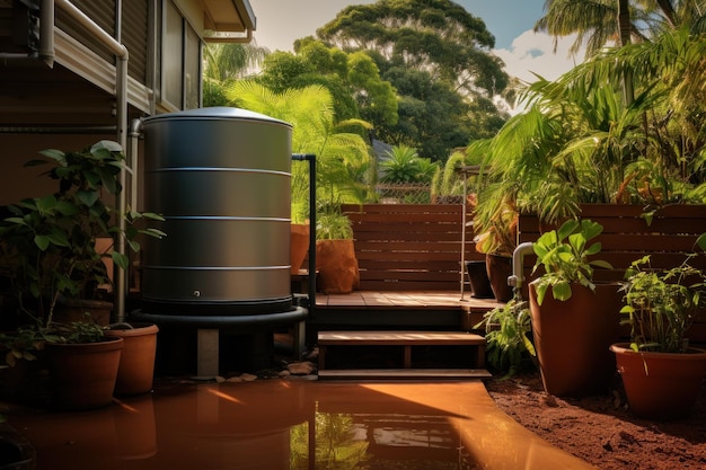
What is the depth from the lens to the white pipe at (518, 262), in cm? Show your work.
Opposite edges: (530, 241), (514, 289)
True size parallel to the image plane ~ 33.4 cm
Size in the image = sqrt((530 - 514)**2 + (289 - 241)**2) = 51 px
Focal length ~ 760 px
Distance from the camera = focal length * true size / size in the image = 760 * 33.4 / 51 = 497.7 cm
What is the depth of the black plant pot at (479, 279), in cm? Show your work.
Opposite edges: (475, 260), (483, 298)
True size parallel to the image plane ~ 34.6 cm
Size in the image = sqrt((483 - 475)**2 + (298 - 260)**2) = 39 px
Distance from the camera = focal length * true size / size in the image = 760 * 34.6 / 39 = 674.3 cm
